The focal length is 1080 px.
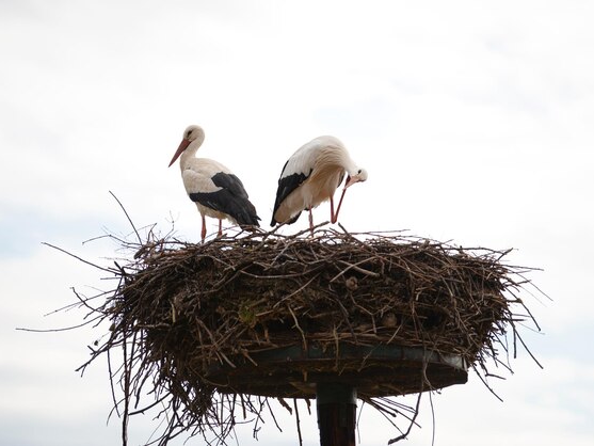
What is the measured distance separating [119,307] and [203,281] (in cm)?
68

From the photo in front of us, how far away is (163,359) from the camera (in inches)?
260

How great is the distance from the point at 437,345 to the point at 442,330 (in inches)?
3.9

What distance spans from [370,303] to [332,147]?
3.53 m

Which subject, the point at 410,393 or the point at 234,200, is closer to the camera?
the point at 410,393

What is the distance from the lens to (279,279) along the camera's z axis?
6238 mm

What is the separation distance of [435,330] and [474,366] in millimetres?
540

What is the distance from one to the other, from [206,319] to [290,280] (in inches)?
22.1

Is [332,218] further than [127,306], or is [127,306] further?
[332,218]

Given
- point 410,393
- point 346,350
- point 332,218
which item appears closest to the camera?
point 346,350

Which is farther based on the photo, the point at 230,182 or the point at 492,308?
the point at 230,182

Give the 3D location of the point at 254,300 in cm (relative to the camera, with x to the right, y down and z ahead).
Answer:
(-25, 45, 621)

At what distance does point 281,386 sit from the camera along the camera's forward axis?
7.10m

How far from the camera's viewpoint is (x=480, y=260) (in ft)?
22.1

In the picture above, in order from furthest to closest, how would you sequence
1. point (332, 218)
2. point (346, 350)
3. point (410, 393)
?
1. point (332, 218)
2. point (410, 393)
3. point (346, 350)

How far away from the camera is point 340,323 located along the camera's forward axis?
6.09 metres

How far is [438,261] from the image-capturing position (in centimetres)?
646

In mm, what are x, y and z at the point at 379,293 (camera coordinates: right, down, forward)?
(469, 405, 6145)

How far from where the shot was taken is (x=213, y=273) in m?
6.41

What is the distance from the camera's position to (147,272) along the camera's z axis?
6702mm

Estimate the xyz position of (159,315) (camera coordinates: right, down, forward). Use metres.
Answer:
(-0.83, 0.56, 6.49)

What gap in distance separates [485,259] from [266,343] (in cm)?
160

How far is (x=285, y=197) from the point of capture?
988 centimetres
